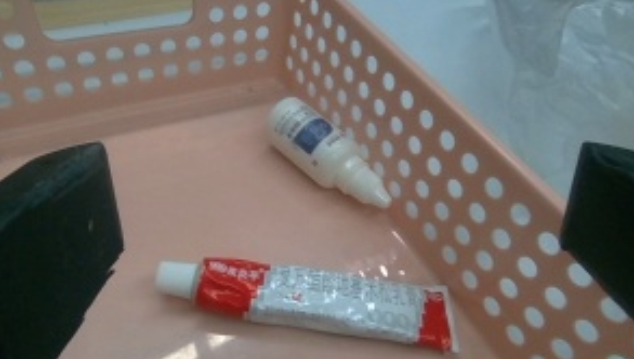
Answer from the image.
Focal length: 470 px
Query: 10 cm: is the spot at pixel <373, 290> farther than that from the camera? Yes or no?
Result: Yes
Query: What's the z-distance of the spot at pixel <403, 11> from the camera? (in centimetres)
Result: Close to 43.2 cm.
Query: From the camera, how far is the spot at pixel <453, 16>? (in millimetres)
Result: 441 mm, roughly.
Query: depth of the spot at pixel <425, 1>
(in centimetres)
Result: Its depth is about 45.3 cm.
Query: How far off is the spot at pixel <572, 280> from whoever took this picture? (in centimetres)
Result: Estimated at 16.9 cm.
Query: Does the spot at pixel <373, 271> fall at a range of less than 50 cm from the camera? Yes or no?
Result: Yes
